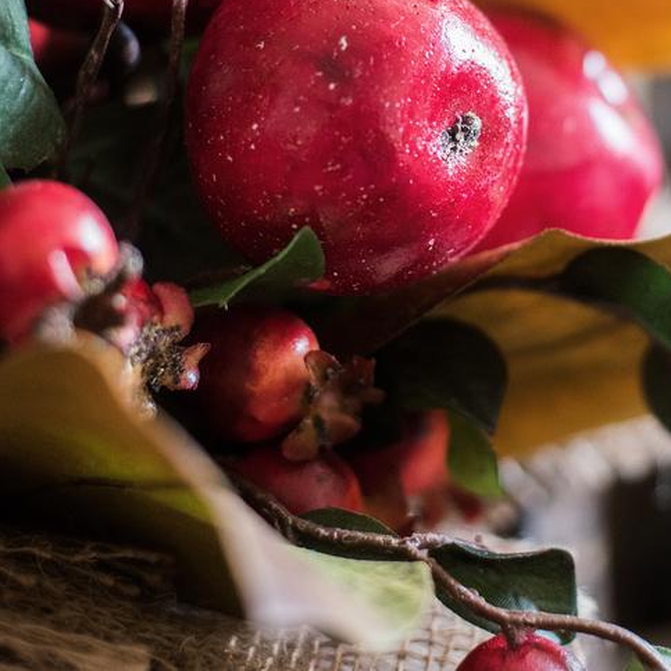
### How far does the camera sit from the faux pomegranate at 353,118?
Its depth is about 10.4 inches.

